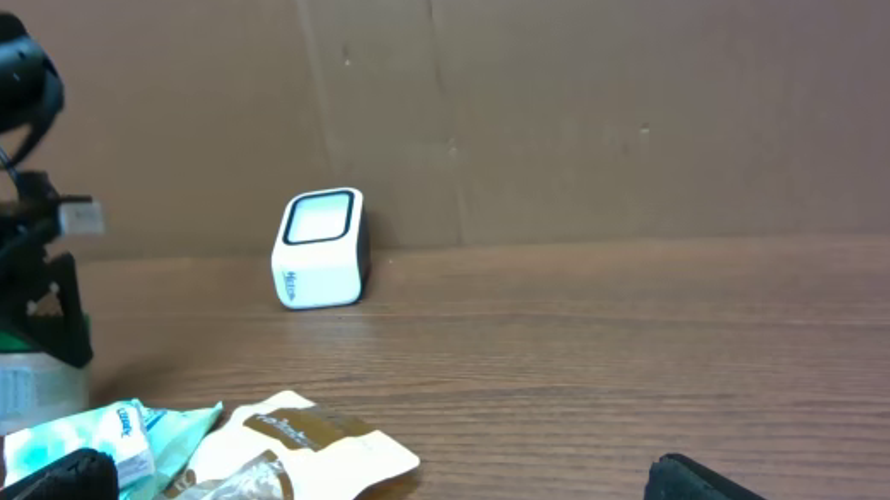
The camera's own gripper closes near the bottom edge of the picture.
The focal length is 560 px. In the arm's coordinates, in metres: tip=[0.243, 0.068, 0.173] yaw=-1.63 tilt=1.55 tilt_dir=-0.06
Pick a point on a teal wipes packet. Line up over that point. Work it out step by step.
Teal wipes packet: pixel (178, 429)
Spot straight below the gripper: below the image
Offset right in the image ≈ -0.179 m
Offset up in the image ≈ 0.234 m
Image right, in the arm's axes = (cos(yaw), sin(yaw)) = (cos(-1.63), sin(-1.63)) = (-0.059, -0.998)
Image up, in the arm's axes = (-sin(yaw), cos(yaw)) = (0.998, -0.059)
Move = offset right × image right + offset up × image up = -0.179 × (-0.059, -0.998) + 0.234 × (0.998, -0.059) = (0.244, 0.165) m
New position = tip + move = (0.243, 0.068) + (0.244, 0.165) = (0.487, 0.233) m
Length of the move = √(0.244² + 0.165²) = 0.295 m
Lined up before moving (within 0.02 m)? 0.295 ≥ 0.02, so no
